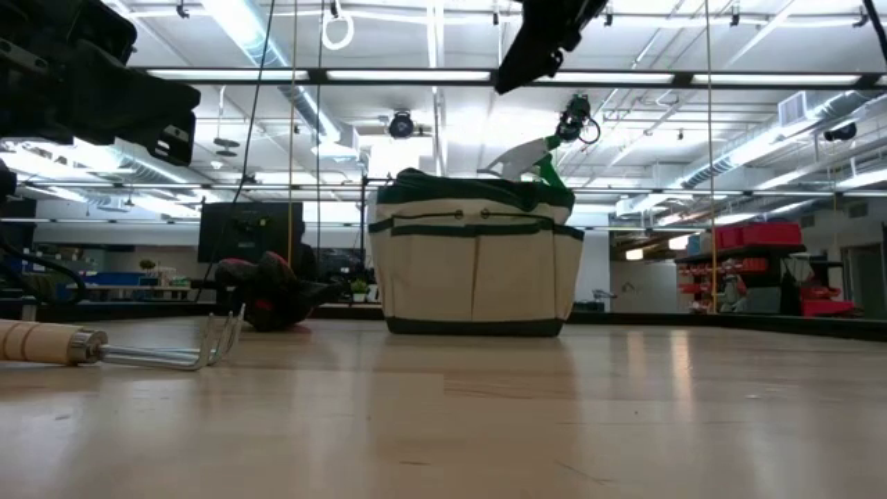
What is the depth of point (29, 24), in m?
0.299
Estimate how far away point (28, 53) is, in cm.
33.7
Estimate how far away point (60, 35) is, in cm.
34.0
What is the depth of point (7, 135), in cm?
37.2
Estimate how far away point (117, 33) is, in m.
0.379
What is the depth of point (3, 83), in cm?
29.8
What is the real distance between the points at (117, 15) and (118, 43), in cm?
2.2
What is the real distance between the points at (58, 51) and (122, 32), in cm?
7.5
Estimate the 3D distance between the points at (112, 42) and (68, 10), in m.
0.040
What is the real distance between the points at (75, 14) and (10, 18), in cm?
6.0
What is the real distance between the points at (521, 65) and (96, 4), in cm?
37.2
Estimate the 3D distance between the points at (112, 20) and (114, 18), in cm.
0.2
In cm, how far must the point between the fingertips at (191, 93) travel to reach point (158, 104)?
2.4
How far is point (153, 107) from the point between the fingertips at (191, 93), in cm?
2.9
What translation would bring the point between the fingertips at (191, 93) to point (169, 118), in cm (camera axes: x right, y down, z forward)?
-2.5, 1.5, 1.3
